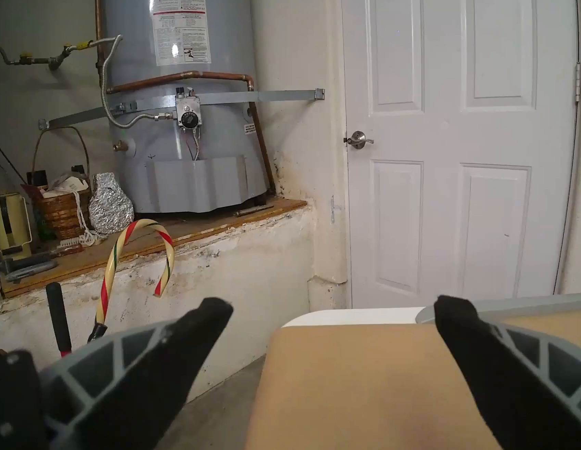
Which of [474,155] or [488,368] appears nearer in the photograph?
[488,368]

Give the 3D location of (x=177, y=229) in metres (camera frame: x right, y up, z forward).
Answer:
(-0.390, -0.016, 1.171)

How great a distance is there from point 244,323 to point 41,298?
704 mm

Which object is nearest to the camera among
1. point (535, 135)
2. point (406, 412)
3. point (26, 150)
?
point (406, 412)

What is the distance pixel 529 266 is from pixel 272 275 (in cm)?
94.1

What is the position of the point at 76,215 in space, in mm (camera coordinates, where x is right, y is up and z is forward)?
(-728, 33, 1125)

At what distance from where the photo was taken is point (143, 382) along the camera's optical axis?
0.254 ft

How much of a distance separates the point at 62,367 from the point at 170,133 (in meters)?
1.226

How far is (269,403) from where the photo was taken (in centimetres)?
18.5

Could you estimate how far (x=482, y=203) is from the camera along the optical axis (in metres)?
1.005

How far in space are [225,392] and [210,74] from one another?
1167 mm

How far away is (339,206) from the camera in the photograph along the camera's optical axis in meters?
1.424

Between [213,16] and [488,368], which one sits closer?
[488,368]

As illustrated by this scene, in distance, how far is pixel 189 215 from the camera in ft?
4.461

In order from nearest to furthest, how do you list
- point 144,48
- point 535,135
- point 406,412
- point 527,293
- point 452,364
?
point 406,412 < point 452,364 < point 535,135 < point 527,293 < point 144,48

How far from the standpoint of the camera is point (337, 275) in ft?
4.970

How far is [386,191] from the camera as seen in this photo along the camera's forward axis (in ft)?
4.131

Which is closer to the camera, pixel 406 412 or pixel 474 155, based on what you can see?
pixel 406 412

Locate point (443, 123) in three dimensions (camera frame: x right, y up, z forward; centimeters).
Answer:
(50.2, 33.9, 104.2)

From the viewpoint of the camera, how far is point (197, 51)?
1.169 metres

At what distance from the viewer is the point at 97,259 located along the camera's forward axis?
0.948 metres

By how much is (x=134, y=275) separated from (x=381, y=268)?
3.012 feet

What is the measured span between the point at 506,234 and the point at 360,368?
3.297 ft
